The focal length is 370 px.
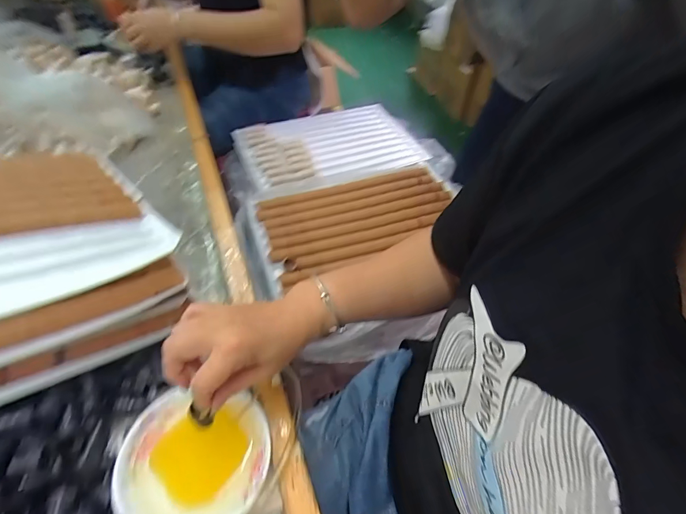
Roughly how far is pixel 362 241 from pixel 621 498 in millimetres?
574

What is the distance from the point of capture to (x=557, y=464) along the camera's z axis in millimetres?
194

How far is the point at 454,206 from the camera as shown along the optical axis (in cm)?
38.1

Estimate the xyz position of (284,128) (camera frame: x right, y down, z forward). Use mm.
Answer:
(-164, -359, 1034)

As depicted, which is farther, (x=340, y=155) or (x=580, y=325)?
(x=340, y=155)

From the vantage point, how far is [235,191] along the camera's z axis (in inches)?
36.99

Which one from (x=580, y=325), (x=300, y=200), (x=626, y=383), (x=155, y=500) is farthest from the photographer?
(x=300, y=200)

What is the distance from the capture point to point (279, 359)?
32.6 centimetres

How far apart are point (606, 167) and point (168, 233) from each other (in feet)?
1.270

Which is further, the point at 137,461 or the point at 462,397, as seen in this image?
the point at 137,461

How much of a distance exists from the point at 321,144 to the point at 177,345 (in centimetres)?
81.0

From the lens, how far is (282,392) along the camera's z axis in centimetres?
37.4

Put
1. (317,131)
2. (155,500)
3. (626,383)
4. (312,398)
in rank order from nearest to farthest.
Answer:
(626,383), (155,500), (312,398), (317,131)

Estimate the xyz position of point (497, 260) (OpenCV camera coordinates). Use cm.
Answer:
(10.1, 0.2, 24.2)

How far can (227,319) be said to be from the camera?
324 mm

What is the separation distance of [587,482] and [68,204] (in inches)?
20.14

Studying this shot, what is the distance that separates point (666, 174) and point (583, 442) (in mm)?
132

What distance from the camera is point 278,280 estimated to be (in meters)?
0.645

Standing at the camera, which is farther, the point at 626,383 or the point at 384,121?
the point at 384,121

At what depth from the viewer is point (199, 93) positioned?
1.109 meters

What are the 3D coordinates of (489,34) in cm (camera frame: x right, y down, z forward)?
(18.8, -28.6, 47.4)

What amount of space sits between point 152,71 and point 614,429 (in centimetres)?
100.1

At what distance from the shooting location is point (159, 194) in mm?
624
